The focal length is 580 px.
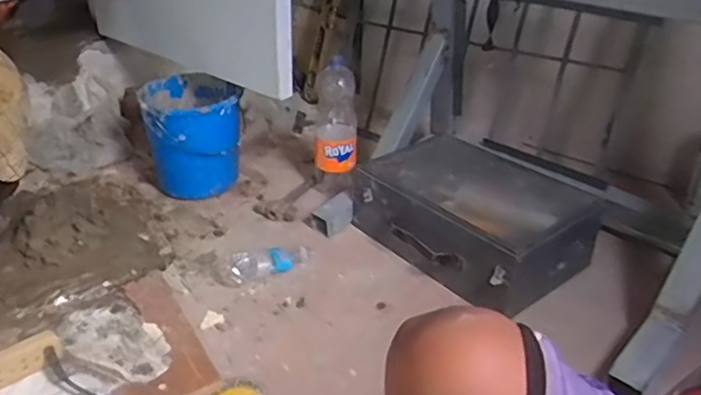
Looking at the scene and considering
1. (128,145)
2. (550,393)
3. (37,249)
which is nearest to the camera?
(550,393)

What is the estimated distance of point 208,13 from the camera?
1271 mm

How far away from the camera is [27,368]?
2.935ft

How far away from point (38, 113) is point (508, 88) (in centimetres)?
132.5

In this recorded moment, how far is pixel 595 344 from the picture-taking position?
1.103 metres

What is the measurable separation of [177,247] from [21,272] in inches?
12.33

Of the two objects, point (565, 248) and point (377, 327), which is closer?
point (377, 327)

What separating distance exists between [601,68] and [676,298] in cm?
64.6

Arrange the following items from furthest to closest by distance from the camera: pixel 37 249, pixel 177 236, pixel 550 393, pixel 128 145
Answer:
pixel 128 145, pixel 177 236, pixel 37 249, pixel 550 393

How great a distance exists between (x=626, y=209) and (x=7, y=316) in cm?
128.3

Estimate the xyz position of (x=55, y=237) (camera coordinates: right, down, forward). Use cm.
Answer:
(-62.5, 8.5, 118.8)

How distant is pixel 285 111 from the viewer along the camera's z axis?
73.01 inches

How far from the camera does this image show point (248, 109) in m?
1.842

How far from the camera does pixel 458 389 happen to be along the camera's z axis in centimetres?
41.8

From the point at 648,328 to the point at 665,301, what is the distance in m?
0.086

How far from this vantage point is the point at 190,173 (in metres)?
1.389

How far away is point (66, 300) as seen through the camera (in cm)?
106.3

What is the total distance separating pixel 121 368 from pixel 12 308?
279mm

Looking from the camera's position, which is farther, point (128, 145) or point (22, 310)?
point (128, 145)

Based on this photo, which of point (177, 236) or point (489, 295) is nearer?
point (489, 295)

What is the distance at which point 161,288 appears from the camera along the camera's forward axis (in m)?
1.123

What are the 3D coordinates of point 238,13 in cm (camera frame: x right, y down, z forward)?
(-24.1, -39.4, 120.7)

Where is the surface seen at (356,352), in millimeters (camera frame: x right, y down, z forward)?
(7, 260, 1017)
